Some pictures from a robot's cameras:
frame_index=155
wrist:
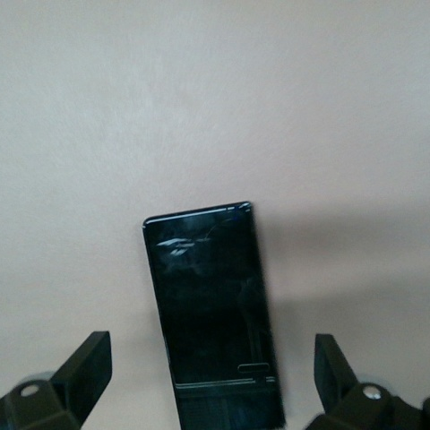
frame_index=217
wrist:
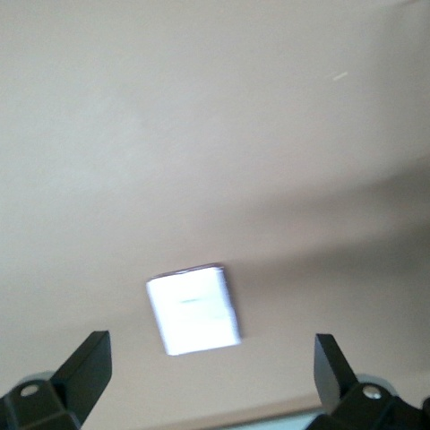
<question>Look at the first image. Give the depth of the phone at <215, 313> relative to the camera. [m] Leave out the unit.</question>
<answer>0.234</answer>
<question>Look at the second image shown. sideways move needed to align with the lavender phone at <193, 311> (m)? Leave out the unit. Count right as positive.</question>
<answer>-0.034</answer>
